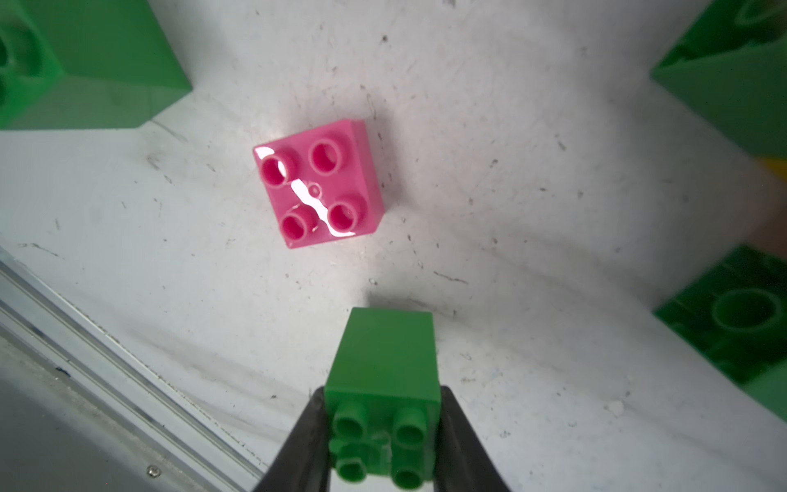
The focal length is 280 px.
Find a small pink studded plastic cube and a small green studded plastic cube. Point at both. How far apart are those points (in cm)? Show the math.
Small pink studded plastic cube: pixel (318, 175), depth ≈ 7.9 cm
Small green studded plastic cube: pixel (383, 383), depth ≈ 7.6 cm
Gap in the image plane ≈ 5.7 cm
Depth gap = 7.9 - 7.6 = 0.3 cm
Total distance = sqrt(gap in the image plane^2 + depth gap^2) = sqrt(5.7^2 + 0.3^2) = 5.7 cm
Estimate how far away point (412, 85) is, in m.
0.085
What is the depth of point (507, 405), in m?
0.123
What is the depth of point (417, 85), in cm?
8.4
